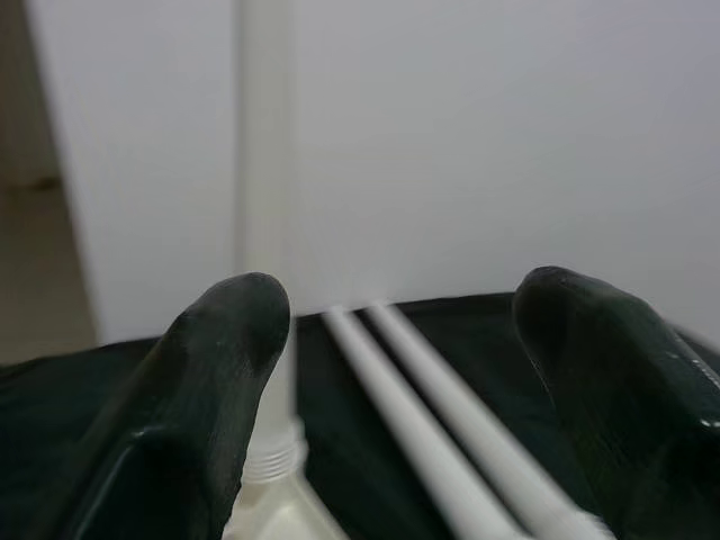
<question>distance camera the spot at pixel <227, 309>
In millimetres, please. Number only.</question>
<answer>78</answer>
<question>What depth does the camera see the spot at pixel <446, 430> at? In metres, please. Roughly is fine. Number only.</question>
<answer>0.43</answer>
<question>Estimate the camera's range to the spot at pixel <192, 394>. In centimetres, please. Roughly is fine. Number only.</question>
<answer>6</answer>
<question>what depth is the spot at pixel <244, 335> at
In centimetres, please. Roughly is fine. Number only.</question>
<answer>8</answer>
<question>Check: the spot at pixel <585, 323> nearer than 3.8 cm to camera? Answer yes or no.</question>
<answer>No.</answer>
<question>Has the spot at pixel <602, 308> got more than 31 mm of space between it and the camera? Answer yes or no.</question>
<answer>Yes.</answer>
